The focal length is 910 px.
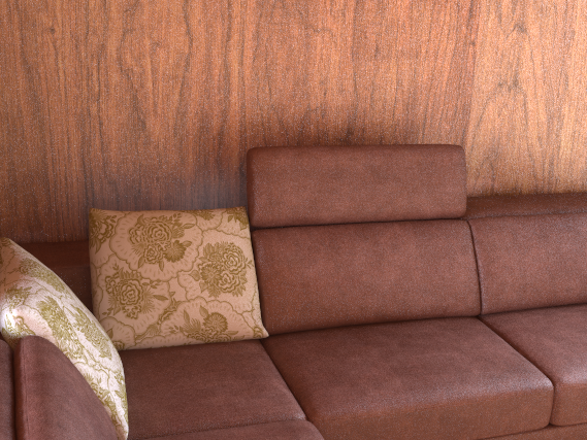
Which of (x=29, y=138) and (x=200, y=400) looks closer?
(x=200, y=400)

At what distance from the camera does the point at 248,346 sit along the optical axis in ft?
7.56

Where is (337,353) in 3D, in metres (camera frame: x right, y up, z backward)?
(0.11, -0.33, -2.26)

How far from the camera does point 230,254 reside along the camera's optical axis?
234 centimetres

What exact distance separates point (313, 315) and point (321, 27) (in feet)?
2.66

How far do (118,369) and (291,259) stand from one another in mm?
601

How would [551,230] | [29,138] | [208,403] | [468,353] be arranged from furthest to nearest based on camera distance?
[551,230]
[29,138]
[468,353]
[208,403]

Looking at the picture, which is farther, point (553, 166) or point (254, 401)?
point (553, 166)

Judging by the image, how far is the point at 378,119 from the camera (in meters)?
2.70

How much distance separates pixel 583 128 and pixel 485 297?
0.76 m

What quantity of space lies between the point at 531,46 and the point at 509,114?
22 cm

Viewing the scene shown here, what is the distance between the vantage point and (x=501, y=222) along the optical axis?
103 inches

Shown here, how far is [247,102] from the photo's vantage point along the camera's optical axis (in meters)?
2.58

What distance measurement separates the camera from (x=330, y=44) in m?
2.59

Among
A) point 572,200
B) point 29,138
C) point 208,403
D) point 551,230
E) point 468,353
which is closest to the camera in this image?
point 208,403

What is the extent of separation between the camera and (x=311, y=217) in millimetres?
2459

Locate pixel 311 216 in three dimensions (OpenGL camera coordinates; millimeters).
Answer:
(48, 8, -2457)

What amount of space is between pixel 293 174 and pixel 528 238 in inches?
28.5

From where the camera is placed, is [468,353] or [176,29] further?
[176,29]

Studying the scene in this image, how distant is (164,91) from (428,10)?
0.79 m

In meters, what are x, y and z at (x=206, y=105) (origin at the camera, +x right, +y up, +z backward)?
(-0.23, 0.31, -2.55)

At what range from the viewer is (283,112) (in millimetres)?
2613

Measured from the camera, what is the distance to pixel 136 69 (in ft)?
8.09
